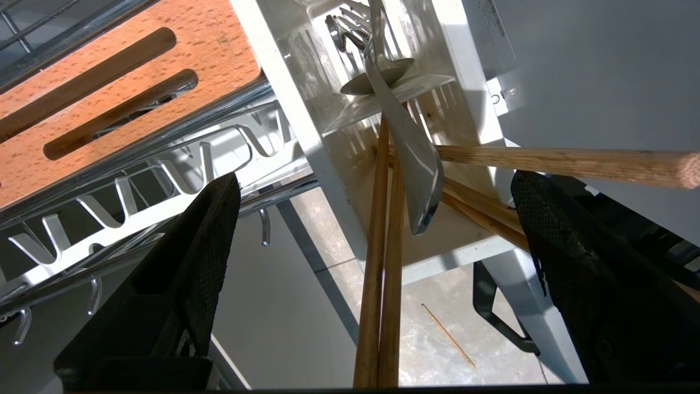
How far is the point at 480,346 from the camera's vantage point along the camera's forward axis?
911 millimetres

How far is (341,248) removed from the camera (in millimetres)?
828

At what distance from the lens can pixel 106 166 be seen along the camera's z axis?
0.547 feet

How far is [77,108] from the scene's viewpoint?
157mm

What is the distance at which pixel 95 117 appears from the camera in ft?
0.514

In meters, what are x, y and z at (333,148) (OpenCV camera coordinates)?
(-0.006, -0.022, 0.154)

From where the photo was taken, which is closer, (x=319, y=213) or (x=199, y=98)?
(x=199, y=98)

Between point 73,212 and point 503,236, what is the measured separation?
0.961ft

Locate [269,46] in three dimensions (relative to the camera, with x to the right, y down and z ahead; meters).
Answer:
(-0.030, -0.057, 0.134)

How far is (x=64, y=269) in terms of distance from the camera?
0.273 meters

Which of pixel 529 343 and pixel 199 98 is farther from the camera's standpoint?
pixel 529 343

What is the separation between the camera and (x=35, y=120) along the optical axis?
162 mm

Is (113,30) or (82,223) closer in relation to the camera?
(113,30)

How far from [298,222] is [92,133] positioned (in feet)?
2.083

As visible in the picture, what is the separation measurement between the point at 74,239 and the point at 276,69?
0.775ft

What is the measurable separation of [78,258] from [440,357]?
2.901ft

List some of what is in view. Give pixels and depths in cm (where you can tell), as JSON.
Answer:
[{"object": "white caddy", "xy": [306, 137], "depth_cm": 14.5}, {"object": "chopsticks", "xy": [377, 284]}]

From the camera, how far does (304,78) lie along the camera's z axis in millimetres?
151
